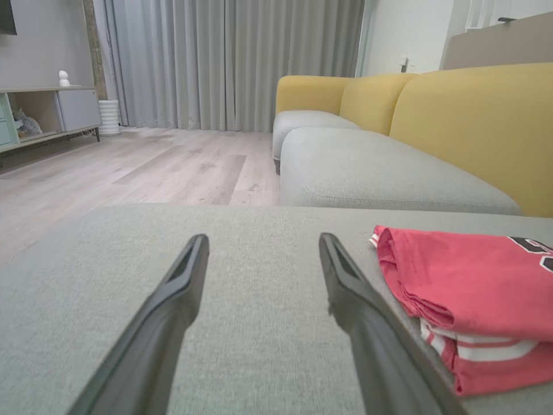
Input: What's the range from the camera to the surface at x=271, y=52 in meters?
Output: about 3.4 m
Input: Find the depth of the surface at x=10, y=76. In meters, please.
Output: about 1.9 m
Input: Which has the larger distance to the camera, the surface at x=413, y=235 or the surface at x=46, y=174?
Output: the surface at x=46, y=174
Input: Can you tell if the surface at x=152, y=154 is more than 3 m away from the camera? True or false?
Output: false
Input: Which is at a greater distance from the camera, the surface at x=261, y=100 or the surface at x=478, y=230?
Output: the surface at x=261, y=100
